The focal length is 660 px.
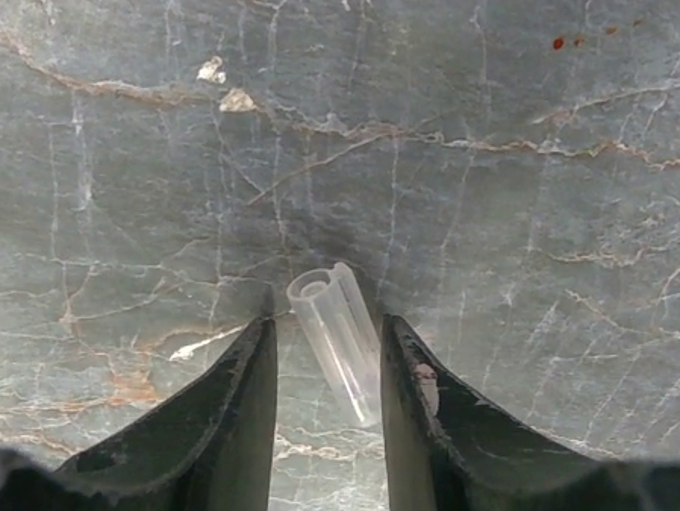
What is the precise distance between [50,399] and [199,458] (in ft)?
0.315

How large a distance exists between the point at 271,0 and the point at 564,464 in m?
0.091

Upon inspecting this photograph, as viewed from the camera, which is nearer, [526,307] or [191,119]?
[191,119]

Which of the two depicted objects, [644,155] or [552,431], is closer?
[644,155]

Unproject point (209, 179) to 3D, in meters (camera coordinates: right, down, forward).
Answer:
(-0.026, -0.015, 0.133)

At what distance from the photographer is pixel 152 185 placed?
13.2cm

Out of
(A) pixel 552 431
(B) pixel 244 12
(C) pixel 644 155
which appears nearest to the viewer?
(B) pixel 244 12

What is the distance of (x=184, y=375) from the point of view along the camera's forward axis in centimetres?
15.4

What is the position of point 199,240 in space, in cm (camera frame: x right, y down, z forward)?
(-3.0, -0.3, 13.9)

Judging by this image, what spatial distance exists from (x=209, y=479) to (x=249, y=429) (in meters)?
0.031

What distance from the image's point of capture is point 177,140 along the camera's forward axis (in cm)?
12.8

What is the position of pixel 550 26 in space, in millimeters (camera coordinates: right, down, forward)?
(41, -44, 127)

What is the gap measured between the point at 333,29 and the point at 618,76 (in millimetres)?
59

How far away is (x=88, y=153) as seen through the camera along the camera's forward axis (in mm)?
127

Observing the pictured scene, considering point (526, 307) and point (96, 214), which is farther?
point (526, 307)

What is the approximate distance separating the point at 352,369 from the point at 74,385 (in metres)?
0.065

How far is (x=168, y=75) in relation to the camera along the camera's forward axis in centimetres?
12.2

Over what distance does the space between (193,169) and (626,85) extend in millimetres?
90

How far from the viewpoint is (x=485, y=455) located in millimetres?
74

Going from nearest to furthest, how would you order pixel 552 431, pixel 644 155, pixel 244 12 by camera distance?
pixel 244 12
pixel 644 155
pixel 552 431

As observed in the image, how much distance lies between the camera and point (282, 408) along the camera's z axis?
0.535 ft

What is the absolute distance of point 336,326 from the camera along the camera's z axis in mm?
145

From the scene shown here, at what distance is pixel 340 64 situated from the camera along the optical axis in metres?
0.125
